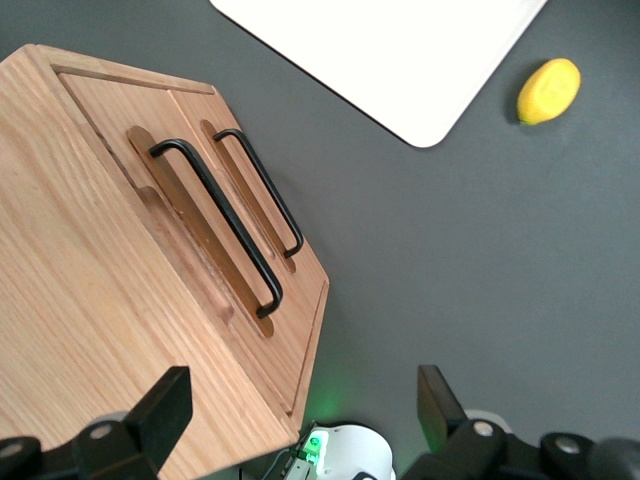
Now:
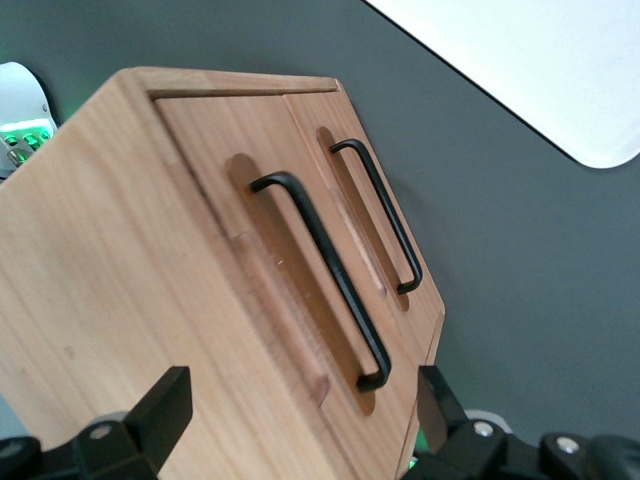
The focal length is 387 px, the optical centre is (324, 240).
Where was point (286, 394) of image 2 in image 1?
[197, 310]
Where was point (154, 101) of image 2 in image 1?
[57, 74]
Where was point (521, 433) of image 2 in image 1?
[403, 378]
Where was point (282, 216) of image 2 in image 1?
[178, 179]
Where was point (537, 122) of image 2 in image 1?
[377, 115]
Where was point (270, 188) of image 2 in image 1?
[166, 155]
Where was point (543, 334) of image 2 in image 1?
[406, 287]
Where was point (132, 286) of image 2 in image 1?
[42, 243]
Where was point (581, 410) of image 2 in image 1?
[442, 345]
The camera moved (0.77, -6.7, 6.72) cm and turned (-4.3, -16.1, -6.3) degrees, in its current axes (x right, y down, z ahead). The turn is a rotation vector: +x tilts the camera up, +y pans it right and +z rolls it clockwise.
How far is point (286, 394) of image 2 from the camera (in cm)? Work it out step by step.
Same point in image 1: (197, 310)
Lens distortion: small
With the camera's turn undone = (197, 310) rotated by (4.3, 16.1, 6.3) degrees = (306, 270)
Disparity in y = 270 − 394 = -124 px
Pixels from centre = 270 − 240 = 30 px
Depth = (focal length × move down − pixels from centre × move ahead) ÷ disparity = (387 × (-6.7) − 30 × 6.72) ÷ (-124) = (-2592.9 − 201.6) ÷ (-124) = -2794.5 ÷ (-124) = 22.5 cm
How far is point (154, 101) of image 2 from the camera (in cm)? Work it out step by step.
Same point in image 1: (57, 74)
Lens distortion: small
With the camera's turn undone = (57, 74) rotated by (4.3, 16.1, 6.3) degrees = (207, 42)
Disparity in y = 42 − 101 = -59 px
Pixels from centre = 42 − 240 = -198 px
Depth = (focal length × move down − pixels from centre × move ahead) ÷ disparity = (387 × (-6.7) − (-198) × 6.72) ÷ (-59) = (-2592.9 − (-1330.56)) ÷ (-59) = -1262.34 ÷ (-59) = 21.4 cm
